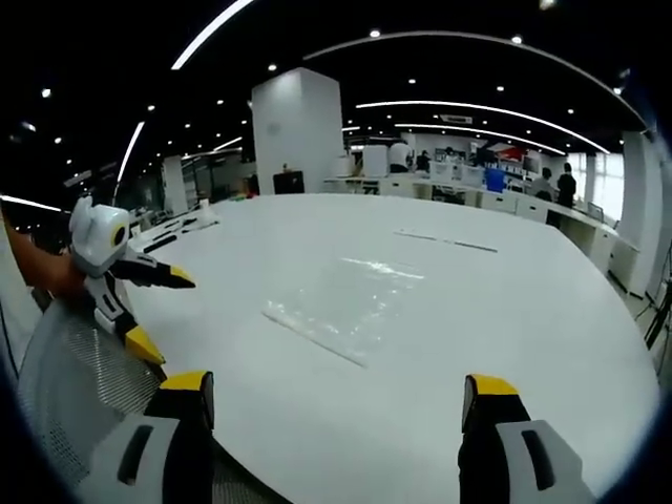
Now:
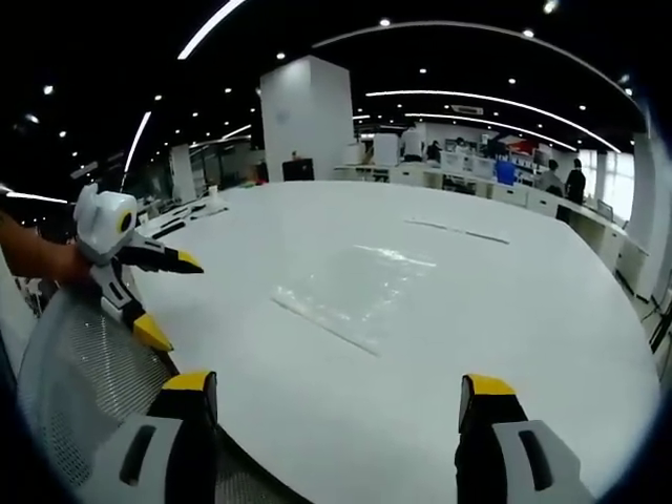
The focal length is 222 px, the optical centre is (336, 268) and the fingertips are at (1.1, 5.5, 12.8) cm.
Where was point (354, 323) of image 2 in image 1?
[343, 336]
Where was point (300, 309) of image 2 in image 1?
[290, 322]
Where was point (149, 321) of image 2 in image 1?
[141, 334]
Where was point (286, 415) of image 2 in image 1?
[278, 425]
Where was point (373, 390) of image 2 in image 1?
[363, 400]
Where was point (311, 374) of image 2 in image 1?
[301, 386]
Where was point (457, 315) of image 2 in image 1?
[446, 325]
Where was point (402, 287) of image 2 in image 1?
[391, 299]
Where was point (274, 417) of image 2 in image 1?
[267, 428]
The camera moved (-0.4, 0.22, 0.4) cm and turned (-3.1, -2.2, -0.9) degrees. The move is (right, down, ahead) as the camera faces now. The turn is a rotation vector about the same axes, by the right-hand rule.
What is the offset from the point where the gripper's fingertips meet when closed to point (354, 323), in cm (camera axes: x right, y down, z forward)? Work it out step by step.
Match in image 1: (343, 336)
Lens distortion: small
Without the rotation = (343, 336) rotated by (3.1, 2.2, 0.9) degrees = (350, 323)
Shift in x = 350 - 354 = -4 px, too small to triangulate
Depth ~ 25.3 cm
Right of the camera ~ 2.1 cm
Down from the camera ~ 6.5 cm
From the fingertips = (right, down, depth) - fingertips = (2.1, 6.5, 25.3) - (1.1, 5.5, 12.8) = (1.0, 1.0, 12.5) cm
If I closed now, would that point be between the fingertips? no
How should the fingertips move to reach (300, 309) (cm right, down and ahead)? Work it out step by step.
Match in image 1: (290, 322)
Lens distortion: small
Without the rotation = (290, 322) rotated by (3.1, 2.2, 0.9) degrees = (299, 308)
Shift in x = 299 - 300 = -1 px, too small to triangulate
Depth ~ 28.1 cm
Right of the camera = (x - centre x) * depth / focal length = (300 - 336) * 28.1 / 222 = -4.6 cm
Down from the camera = (y - centre y) * depth / focal length = (309 - 268) * 28.1 / 222 = 5.2 cm
From the fingertips = (right, down, depth) - fingertips = (-4.6, 5.2, 28.1) - (1.1, 5.5, 12.8) = (-5.7, -0.3, 15.3) cm
If I closed now, would that point be between the fingertips? no
